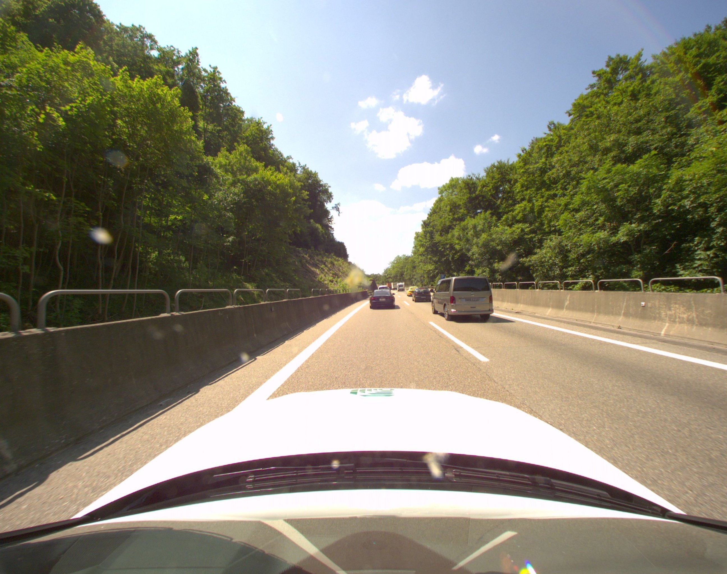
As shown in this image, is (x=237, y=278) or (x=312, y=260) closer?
(x=237, y=278)

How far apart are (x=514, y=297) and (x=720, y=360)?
11234mm

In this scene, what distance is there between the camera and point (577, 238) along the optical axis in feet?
48.2

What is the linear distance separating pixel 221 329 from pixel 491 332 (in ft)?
25.2

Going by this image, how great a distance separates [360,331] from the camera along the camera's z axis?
955 cm

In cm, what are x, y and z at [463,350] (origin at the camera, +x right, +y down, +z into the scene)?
(224, 151, 641)

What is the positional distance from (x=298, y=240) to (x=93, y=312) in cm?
6136

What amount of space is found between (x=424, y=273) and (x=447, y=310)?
5400 centimetres

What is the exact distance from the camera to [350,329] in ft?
33.7

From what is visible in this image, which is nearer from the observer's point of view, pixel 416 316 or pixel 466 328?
pixel 466 328

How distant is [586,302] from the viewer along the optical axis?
1046 cm

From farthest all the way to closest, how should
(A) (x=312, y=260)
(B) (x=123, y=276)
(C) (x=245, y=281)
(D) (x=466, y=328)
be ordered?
(A) (x=312, y=260) → (C) (x=245, y=281) → (B) (x=123, y=276) → (D) (x=466, y=328)

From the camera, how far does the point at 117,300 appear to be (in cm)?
2262

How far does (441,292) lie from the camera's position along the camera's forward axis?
13.2 meters

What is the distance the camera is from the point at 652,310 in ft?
25.9

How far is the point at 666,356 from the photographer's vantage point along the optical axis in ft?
18.0

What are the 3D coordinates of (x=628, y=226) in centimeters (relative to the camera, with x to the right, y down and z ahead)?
(1266, -281, 1323)

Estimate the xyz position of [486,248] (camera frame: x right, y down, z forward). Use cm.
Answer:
(1309, -409, 3027)

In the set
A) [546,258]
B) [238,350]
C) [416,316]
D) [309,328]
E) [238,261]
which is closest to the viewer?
[238,350]

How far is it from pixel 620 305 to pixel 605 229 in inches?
395

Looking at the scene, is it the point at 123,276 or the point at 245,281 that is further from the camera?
the point at 245,281

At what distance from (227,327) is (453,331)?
21.9 feet

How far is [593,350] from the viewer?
616 centimetres
